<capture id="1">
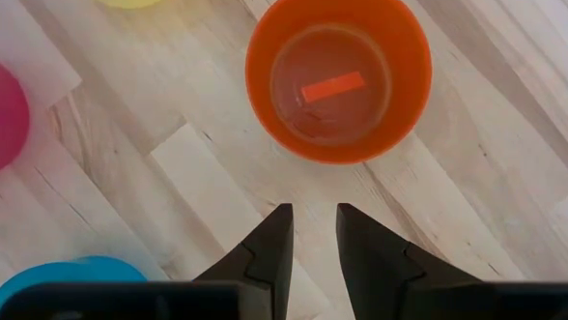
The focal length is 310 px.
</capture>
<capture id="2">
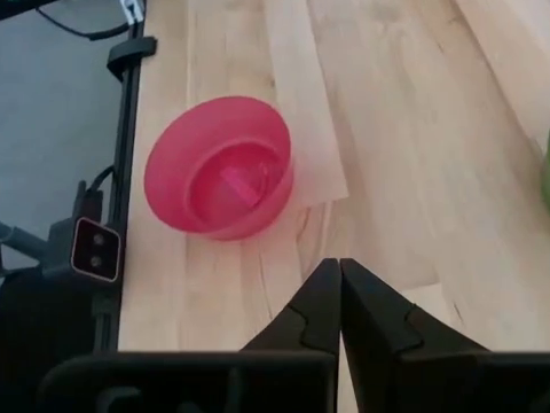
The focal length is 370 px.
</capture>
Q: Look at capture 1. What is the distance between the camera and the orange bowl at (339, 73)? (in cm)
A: 24.2 centimeters.
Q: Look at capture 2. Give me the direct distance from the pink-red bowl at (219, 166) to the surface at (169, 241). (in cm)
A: 7.7 centimeters.
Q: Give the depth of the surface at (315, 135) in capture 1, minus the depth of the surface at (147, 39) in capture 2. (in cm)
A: -19.8 centimeters.
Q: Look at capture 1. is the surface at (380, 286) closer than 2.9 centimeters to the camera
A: Nope.
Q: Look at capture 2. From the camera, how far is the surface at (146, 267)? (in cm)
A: 31.2 centimeters.
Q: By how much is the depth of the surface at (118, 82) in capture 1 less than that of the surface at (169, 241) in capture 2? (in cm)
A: 6.4 centimeters.
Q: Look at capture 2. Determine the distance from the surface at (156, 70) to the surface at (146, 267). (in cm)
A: 22.9 centimeters.
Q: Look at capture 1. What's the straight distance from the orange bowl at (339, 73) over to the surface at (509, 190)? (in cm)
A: 16.7 centimeters.
